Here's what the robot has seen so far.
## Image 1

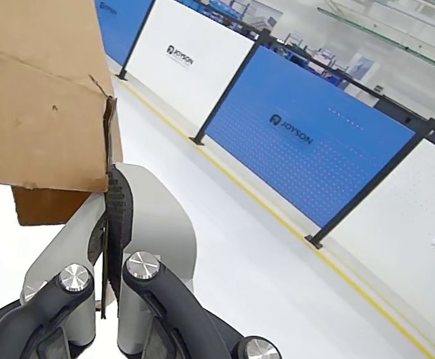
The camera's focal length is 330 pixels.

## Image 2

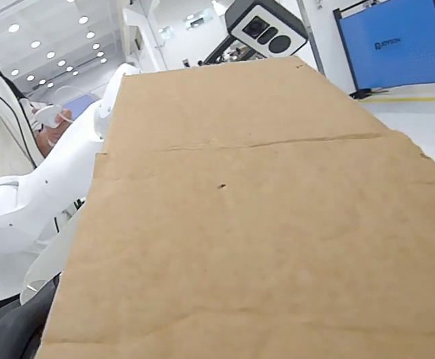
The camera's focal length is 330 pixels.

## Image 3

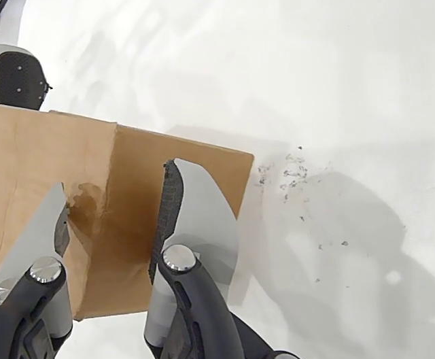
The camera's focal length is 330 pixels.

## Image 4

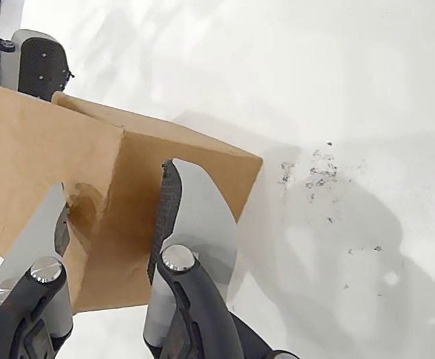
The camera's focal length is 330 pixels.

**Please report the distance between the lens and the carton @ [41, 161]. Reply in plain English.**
Close to 0.12 metres.

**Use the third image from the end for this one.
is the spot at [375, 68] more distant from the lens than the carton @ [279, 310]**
yes

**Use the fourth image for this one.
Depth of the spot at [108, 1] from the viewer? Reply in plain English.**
About 0.32 metres.

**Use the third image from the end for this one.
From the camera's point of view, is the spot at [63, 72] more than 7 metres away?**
no

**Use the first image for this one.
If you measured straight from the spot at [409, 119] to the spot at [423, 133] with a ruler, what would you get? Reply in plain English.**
Best guess: 0.16 metres.

